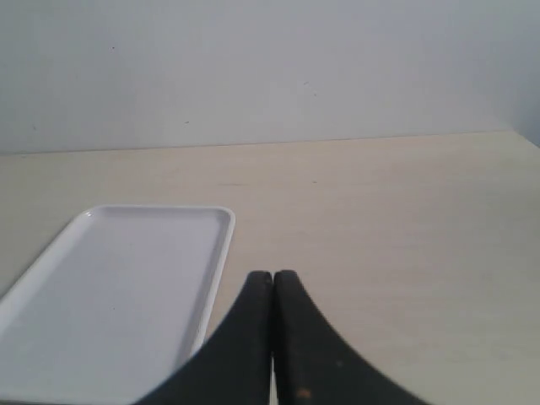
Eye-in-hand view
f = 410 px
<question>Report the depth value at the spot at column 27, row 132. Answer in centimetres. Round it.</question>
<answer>The depth is 67 cm.</answer>
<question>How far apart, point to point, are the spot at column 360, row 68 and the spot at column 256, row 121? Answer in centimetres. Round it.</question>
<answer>About 18 cm apart.</answer>
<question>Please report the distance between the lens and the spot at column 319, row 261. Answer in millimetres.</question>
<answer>I'd estimate 427 mm.</answer>
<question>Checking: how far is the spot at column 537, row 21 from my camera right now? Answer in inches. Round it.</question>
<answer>It's about 23 in away.</answer>
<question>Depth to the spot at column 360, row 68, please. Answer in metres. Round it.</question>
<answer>Approximately 0.63 m.</answer>
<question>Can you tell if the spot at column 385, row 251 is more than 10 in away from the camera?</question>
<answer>Yep</answer>
